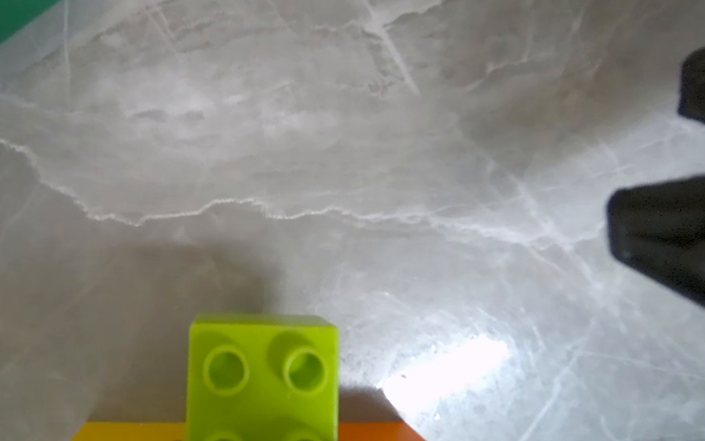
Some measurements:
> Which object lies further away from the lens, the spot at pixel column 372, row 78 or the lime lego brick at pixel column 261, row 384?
spot at pixel column 372, row 78
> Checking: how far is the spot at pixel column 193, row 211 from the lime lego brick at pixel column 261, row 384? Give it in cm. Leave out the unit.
5.3
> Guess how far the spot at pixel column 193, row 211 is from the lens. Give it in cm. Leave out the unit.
11.2
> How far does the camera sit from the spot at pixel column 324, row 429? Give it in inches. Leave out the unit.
3.3
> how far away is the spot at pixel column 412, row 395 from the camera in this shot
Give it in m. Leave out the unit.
0.133
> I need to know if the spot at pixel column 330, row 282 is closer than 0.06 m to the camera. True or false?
False.
